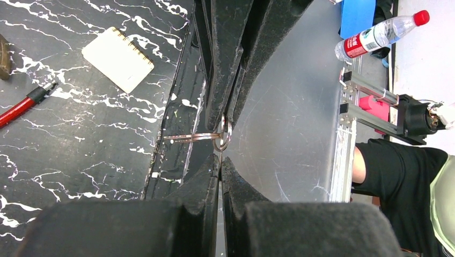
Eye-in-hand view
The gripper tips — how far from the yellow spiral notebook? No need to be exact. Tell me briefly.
It measures 392 mm.
